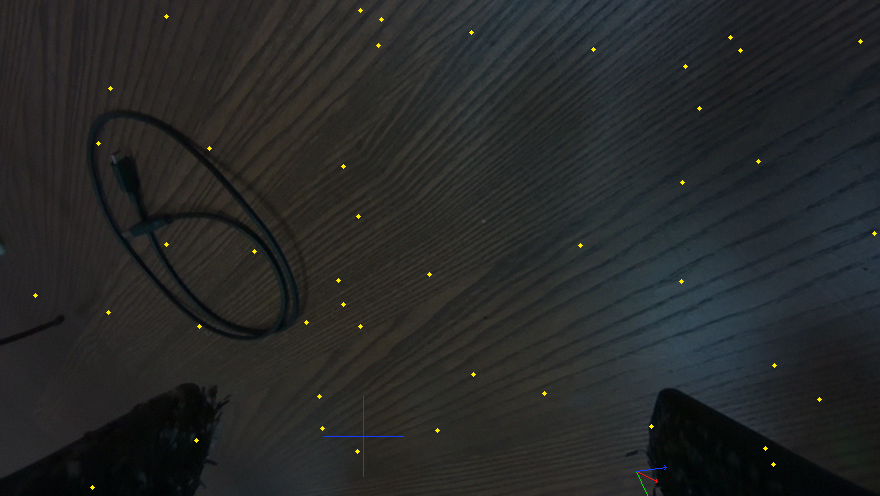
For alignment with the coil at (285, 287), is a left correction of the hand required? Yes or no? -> Yes.
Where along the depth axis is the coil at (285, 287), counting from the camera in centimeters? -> 30.8 cm.
